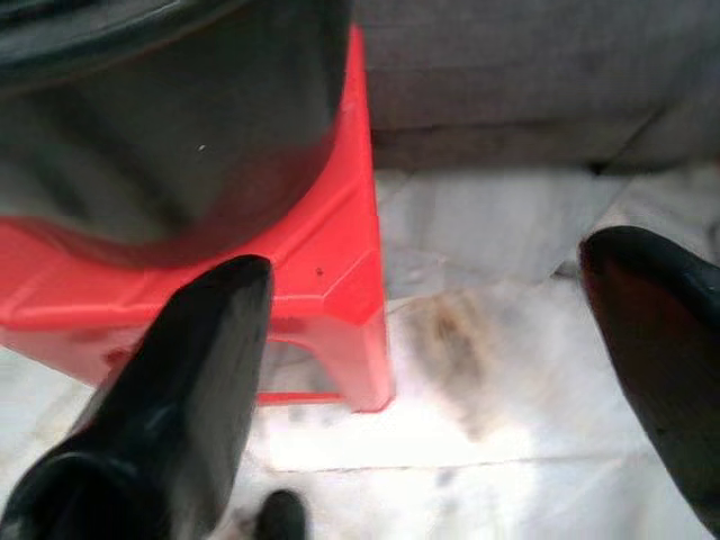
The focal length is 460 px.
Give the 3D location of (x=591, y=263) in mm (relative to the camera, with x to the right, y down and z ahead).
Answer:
(49, 0, 96)

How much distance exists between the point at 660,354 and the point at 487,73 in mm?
459

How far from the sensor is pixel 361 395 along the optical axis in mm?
493

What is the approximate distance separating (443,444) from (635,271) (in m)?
0.630

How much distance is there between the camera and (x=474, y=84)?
491 mm

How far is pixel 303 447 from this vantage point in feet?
2.114

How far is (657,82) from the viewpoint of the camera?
1.678 ft

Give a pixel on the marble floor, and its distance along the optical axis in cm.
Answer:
[494,383], 68.7 cm

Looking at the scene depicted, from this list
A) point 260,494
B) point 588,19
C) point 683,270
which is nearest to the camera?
point 683,270

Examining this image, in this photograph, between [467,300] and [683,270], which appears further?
[467,300]

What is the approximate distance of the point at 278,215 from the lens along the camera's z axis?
0.830 ft

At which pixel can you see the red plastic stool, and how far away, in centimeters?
[325,282], 26.9 centimeters

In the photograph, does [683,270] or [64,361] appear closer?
[683,270]

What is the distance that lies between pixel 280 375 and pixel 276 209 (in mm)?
482

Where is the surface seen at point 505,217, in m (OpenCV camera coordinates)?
(0.255, -0.083, 0.808)

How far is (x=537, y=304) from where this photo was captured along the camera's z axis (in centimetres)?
73.9

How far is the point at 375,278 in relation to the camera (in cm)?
28.1

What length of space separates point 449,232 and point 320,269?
55.1 cm

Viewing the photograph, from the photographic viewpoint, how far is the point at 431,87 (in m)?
0.497
